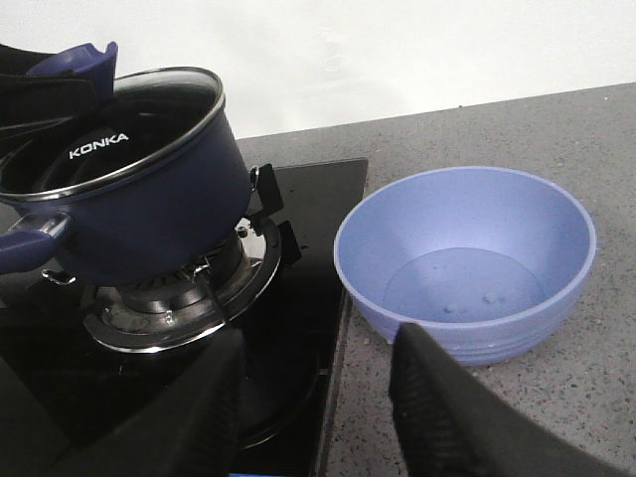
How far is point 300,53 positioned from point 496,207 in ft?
1.09

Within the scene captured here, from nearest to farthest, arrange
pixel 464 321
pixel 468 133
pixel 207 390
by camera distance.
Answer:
pixel 207 390
pixel 464 321
pixel 468 133

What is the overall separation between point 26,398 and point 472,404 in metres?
0.38

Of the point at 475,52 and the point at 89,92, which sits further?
the point at 475,52

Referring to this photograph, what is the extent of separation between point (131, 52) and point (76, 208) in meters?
0.37

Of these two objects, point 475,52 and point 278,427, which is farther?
point 475,52

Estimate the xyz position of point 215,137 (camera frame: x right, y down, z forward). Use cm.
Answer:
(-7.2, -6.1, 32.9)

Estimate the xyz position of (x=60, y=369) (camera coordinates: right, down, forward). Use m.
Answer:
(-0.201, 0.108, 0.377)

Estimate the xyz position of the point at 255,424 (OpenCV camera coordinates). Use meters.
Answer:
(-0.040, 0.119, 0.296)

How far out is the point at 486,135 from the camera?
513 mm

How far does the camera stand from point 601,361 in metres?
0.28

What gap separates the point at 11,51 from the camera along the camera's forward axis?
342mm

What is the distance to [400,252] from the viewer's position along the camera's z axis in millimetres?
366

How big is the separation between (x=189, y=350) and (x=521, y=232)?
251 millimetres

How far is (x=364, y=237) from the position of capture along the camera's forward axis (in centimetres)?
34.2

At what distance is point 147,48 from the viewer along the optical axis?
591 millimetres

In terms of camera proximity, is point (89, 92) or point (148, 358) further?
point (148, 358)

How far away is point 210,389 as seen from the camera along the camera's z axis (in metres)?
0.08

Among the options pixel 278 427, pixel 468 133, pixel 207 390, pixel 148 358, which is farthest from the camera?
pixel 468 133

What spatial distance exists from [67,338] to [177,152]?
0.685ft

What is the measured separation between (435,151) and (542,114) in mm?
120

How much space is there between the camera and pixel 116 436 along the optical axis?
7.1 cm

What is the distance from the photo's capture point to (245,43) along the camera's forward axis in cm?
57.3
